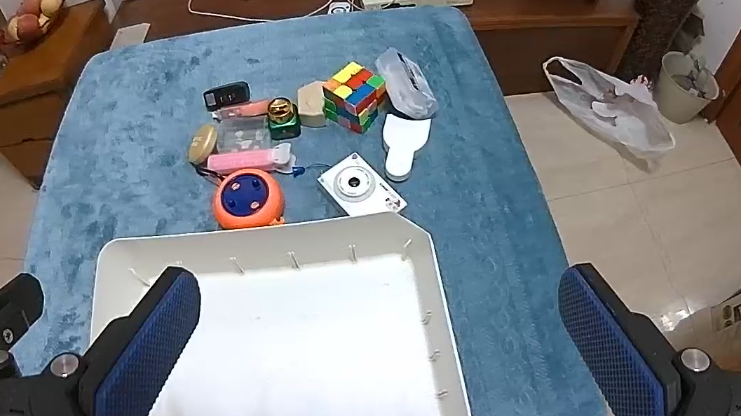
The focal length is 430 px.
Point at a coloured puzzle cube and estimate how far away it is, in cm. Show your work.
Pixel: (352, 94)
Endpoints: (338, 123), (364, 69)
Apparent span = √((364 − 338)² + (123 − 69)²) = 60 px
True span ≈ 7.3 cm
Distance from the camera = focal length × true span ÷ apparent span = 430 × 7.3 ÷ 60 = 52.3 cm
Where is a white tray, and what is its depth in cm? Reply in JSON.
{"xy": [313, 387], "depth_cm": 34.8}
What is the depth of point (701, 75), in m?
1.291
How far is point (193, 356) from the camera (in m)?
0.360
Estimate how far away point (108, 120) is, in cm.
54.3
